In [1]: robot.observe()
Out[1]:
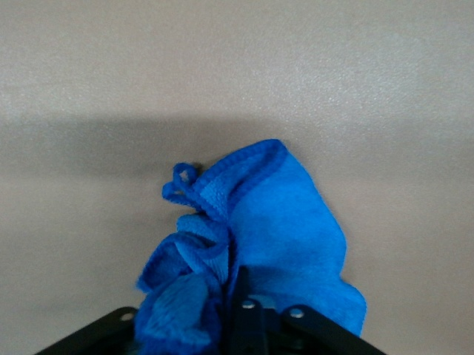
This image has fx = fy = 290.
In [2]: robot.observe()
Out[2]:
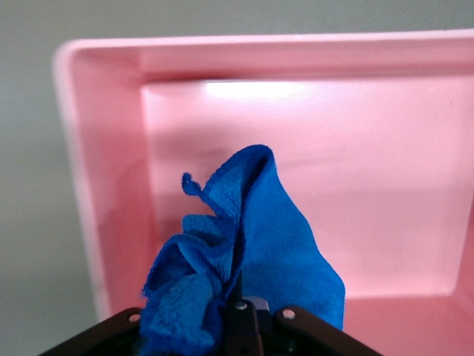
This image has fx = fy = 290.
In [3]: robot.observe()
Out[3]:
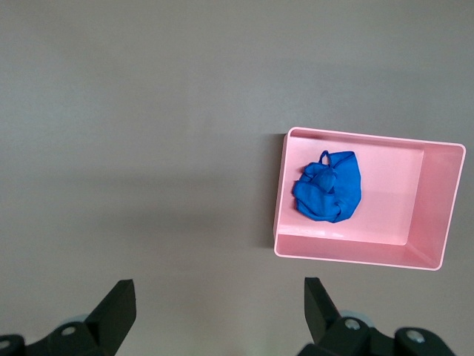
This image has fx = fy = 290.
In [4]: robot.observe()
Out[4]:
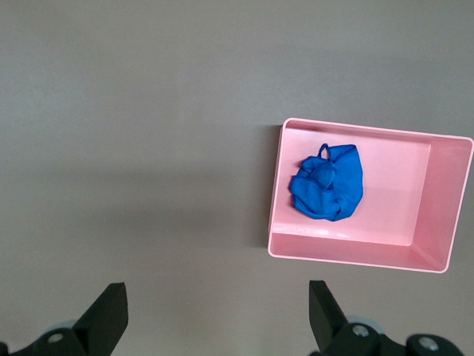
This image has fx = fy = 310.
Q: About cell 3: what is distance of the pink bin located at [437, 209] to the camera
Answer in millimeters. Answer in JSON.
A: {"value_mm": 568}
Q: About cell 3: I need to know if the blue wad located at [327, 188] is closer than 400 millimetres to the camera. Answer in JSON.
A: {"value": false}
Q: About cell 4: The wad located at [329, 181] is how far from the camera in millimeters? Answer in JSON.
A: {"value_mm": 570}
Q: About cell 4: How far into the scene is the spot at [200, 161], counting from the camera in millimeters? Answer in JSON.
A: {"value_mm": 621}
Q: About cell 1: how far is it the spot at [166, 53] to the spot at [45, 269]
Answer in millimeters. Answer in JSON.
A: {"value_mm": 139}
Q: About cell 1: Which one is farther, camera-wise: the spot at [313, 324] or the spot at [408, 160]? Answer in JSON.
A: {"value": "spot at [408, 160]"}
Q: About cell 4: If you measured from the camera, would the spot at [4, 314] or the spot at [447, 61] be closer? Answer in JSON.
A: {"value": "spot at [447, 61]"}
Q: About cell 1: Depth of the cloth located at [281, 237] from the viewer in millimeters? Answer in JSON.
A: {"value_mm": 143}
